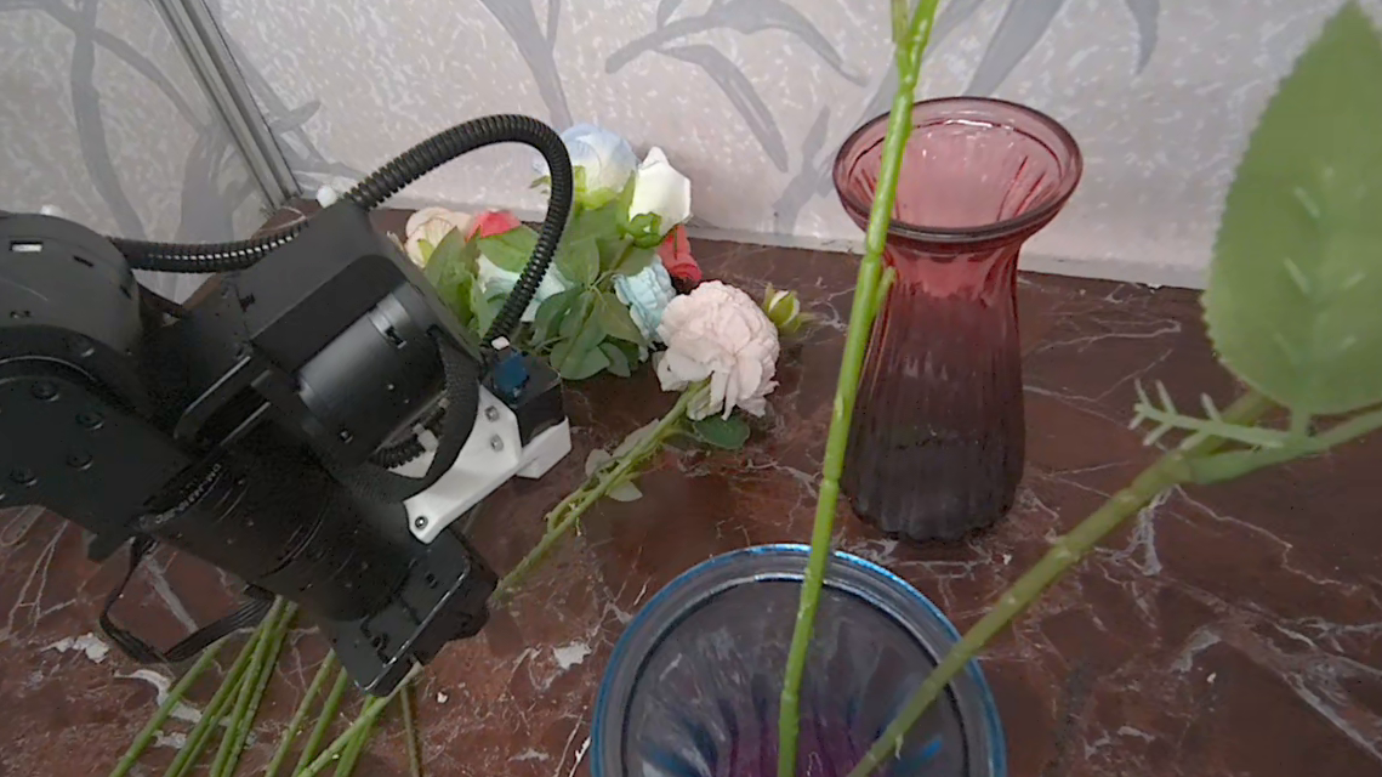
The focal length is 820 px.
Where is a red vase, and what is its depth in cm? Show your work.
Position in the image: (991, 171)
Edges: (918, 538), (1005, 102)
Apparent size = sqrt((1005 - 918)^2 + (538 - 102)^2) = 445 px
Physical size ≈ 21.8 cm
Distance = focal length * physical size / apparent size = 820 * 21.8 / 445 = 40.2 cm
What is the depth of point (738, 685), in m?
0.248
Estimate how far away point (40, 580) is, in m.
0.605
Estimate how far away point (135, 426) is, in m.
0.236
